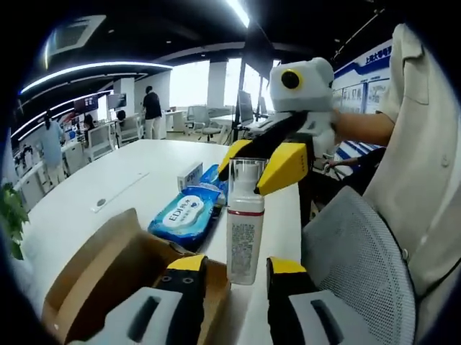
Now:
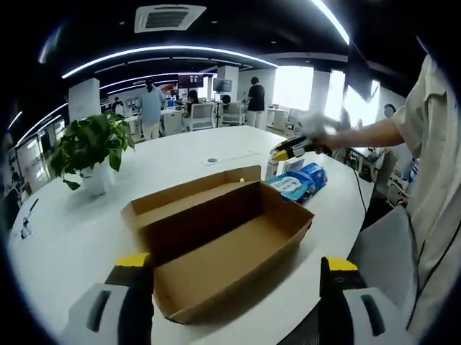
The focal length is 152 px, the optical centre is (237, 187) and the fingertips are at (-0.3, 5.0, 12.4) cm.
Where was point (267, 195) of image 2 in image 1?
[159, 249]
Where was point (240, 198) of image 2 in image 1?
[131, 263]
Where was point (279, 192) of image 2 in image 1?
[171, 242]
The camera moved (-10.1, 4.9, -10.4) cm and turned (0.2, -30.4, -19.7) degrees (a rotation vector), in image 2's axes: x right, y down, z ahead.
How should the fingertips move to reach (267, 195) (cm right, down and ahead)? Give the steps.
Same point in image 1: (159, 249)
Lens distortion: too large to triangulate
Depth ~ 34.4 cm
Right of the camera = (x - centre x) * depth / focal length = (267 - 237) * 34.4 / 152 = 6.8 cm
Down from the camera = (y - centre y) * depth / focal length = (195 - 187) * 34.4 / 152 = 1.8 cm
Offset = (right, down, depth) - fingertips = (6.8, 1.8, 34.4) - (-0.3, 5.0, 12.4) = (7.1, -3.2, 22.0) cm
Would closing now pinch that exact spot? no
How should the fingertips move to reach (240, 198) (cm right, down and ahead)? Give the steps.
Same point in image 1: (131, 263)
Lens distortion: too large to triangulate
Depth ~ 33.5 cm
Right of the camera ~ 0.7 cm
Down from the camera ~ 2.6 cm
Offset = (right, down, depth) - fingertips = (0.7, 2.6, 33.5) - (-0.3, 5.0, 12.4) = (1.0, -2.4, 21.1) cm
Would closing now pinch that exact spot? no
